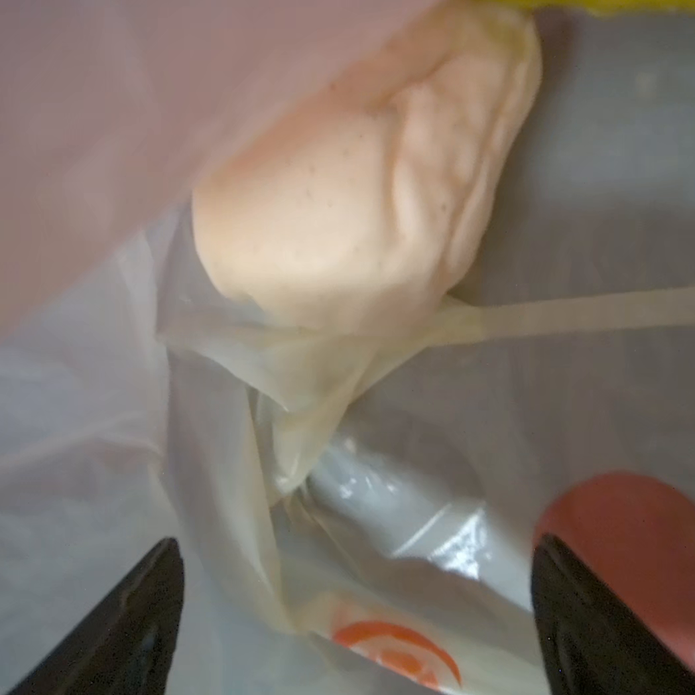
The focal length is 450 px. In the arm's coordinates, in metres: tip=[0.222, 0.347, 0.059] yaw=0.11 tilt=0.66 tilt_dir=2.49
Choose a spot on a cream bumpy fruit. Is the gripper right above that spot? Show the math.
Cream bumpy fruit: at (339, 219)
Where the gripper would land: (420, 484)
Gap right in the image: about 0.001 m
Gap up in the image: about 0.067 m
Image right, in the arm's axes = (cos(yaw), sin(yaw)) = (cos(0.11), sin(0.11)) = (0.994, 0.110)
Image up, in the arm's axes = (-sin(yaw), cos(yaw)) = (-0.110, 0.994)
Move = gap right * image right + gap up * image up = 0.001 * (0.994, 0.110) + 0.067 * (-0.110, 0.994) = (-0.006, 0.067) m
New position = tip + move = (0.222, 0.347) + (-0.006, 0.067) = (0.216, 0.414) m
Length of the move = sqrt((-0.006)^2 + 0.067^2) = 0.067 m
Lined up (within 0.02 m)? 0.067 >= 0.02, so no
